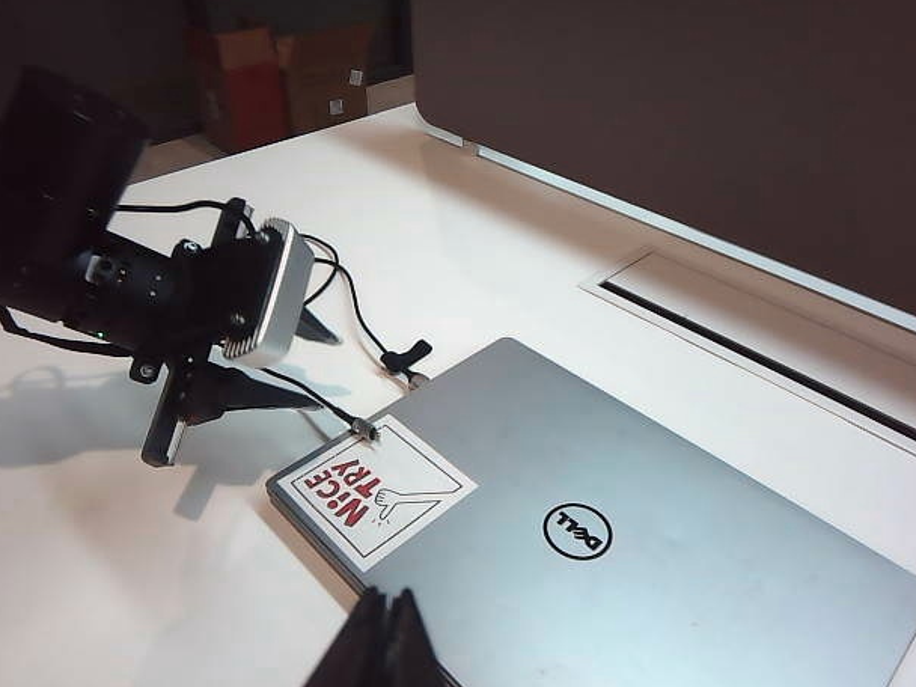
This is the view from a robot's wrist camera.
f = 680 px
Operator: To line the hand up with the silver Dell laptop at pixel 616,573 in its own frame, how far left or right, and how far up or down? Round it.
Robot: 9 centimetres to the right, 23 centimetres down
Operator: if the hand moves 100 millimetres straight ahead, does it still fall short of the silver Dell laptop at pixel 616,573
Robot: yes
